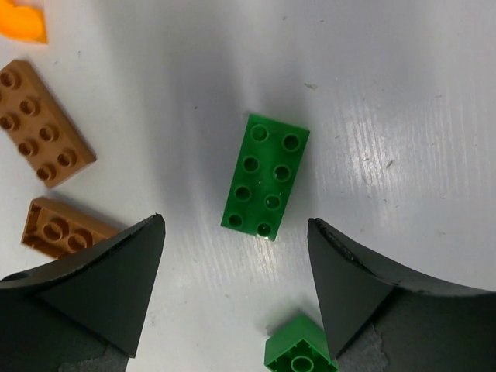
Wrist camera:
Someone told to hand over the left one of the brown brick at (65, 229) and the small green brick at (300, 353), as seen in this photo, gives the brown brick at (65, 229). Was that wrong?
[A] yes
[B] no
B
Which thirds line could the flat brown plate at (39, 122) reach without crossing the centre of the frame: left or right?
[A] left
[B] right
A
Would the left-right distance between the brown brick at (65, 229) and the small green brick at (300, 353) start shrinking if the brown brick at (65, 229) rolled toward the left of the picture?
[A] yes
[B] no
B
